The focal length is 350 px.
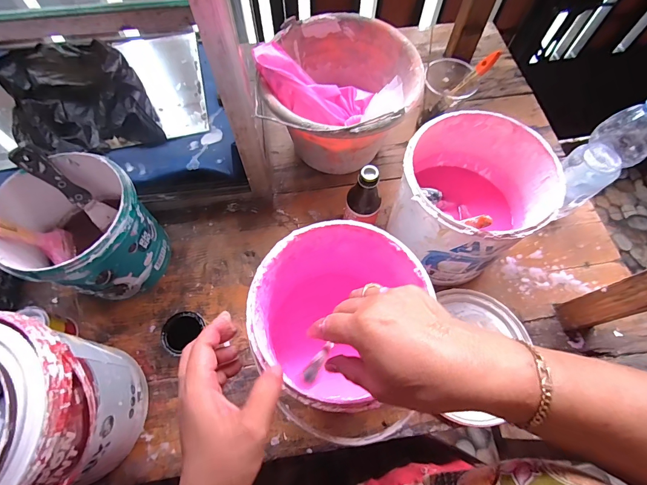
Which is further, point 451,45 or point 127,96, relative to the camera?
point 451,45

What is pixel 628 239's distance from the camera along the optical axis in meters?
1.354

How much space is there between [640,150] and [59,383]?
0.698 m

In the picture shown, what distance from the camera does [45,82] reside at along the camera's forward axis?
57.4 centimetres

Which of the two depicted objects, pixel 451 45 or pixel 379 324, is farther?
pixel 451 45

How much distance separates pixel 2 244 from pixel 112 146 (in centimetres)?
24.8

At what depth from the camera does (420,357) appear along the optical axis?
223 millimetres

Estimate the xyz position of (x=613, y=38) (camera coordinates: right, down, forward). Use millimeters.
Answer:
(847, -597, 1015)

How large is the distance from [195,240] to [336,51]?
0.399m

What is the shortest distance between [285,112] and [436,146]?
0.219 m

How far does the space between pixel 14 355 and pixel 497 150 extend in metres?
0.586

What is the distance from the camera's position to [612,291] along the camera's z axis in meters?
0.422

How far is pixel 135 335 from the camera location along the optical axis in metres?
0.508

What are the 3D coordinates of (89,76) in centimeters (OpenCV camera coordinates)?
(-39.1, -27.8, 58.1)

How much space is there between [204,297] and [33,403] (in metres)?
0.253

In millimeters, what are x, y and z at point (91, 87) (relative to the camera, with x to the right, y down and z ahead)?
(-391, -261, 585)

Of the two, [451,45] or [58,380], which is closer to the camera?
[58,380]

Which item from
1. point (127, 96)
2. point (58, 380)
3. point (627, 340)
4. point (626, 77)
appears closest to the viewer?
point (58, 380)

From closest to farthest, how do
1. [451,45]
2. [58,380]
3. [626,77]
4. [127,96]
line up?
[58,380] < [127,96] < [451,45] < [626,77]

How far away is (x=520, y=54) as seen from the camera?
1022 millimetres

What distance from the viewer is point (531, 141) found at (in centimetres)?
43.2

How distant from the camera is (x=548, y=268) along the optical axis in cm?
54.7

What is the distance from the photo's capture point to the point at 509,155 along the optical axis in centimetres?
47.1
